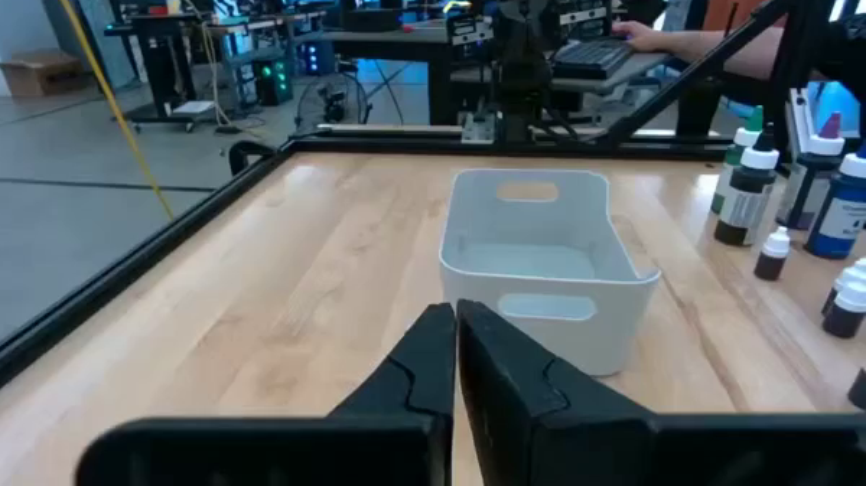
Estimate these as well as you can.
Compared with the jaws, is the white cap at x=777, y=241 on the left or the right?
Right, as far as I can tell.

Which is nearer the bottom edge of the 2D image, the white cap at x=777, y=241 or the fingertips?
The fingertips are closer to the bottom edge than the white cap at x=777, y=241.

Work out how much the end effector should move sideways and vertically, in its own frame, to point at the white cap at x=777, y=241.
It's 31.5 centimeters to the right and 9.3 centimeters down.

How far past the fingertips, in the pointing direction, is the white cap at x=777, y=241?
About 28.5 centimeters, forward only.

